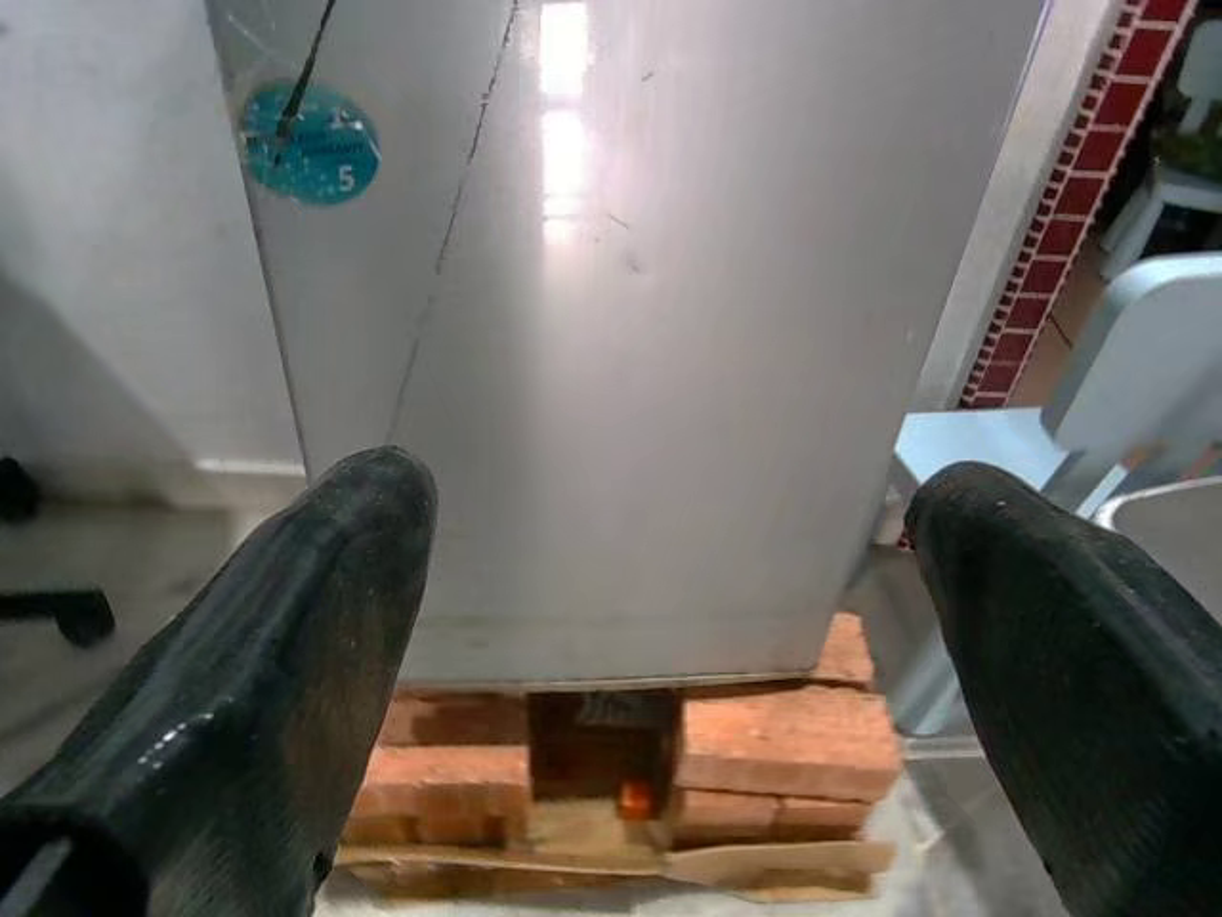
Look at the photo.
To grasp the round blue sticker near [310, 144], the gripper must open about 2.8 inches.
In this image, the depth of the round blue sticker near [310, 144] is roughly 16.1 inches.
